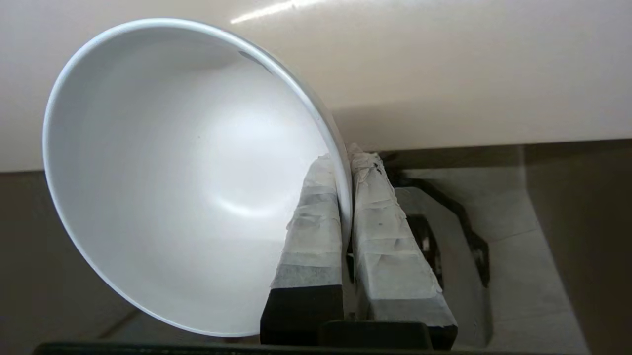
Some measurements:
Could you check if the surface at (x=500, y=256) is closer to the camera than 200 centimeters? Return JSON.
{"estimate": true}
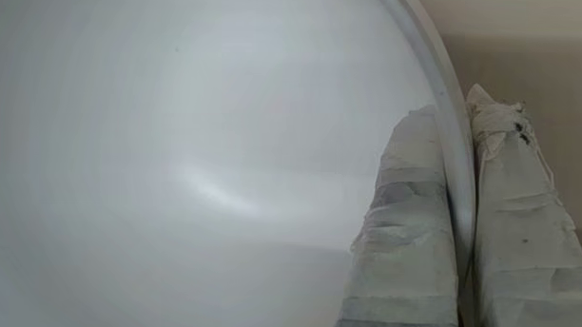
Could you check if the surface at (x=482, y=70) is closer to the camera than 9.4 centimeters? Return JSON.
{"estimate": false}
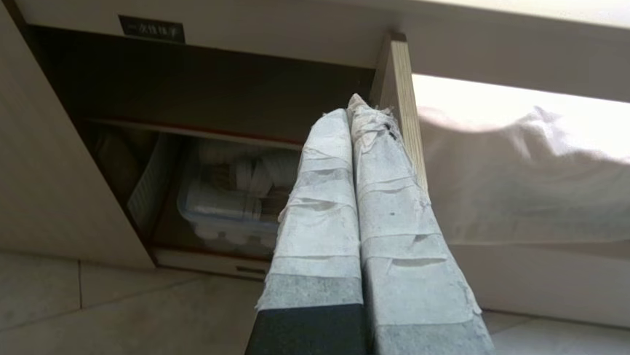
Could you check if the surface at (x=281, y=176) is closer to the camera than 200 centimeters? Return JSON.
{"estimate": true}
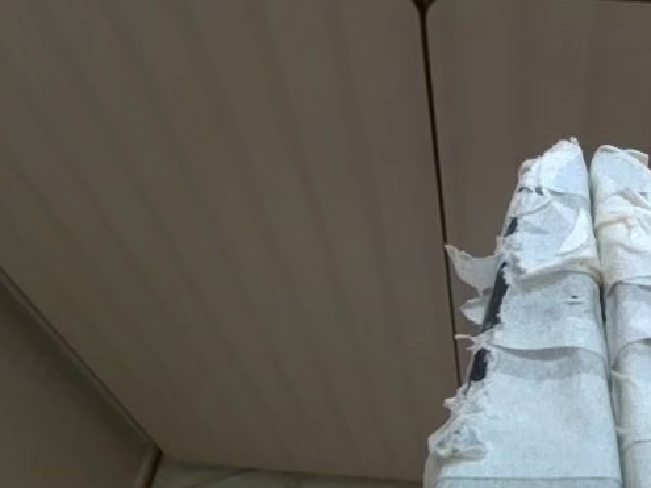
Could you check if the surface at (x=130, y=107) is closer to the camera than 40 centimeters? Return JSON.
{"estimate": false}
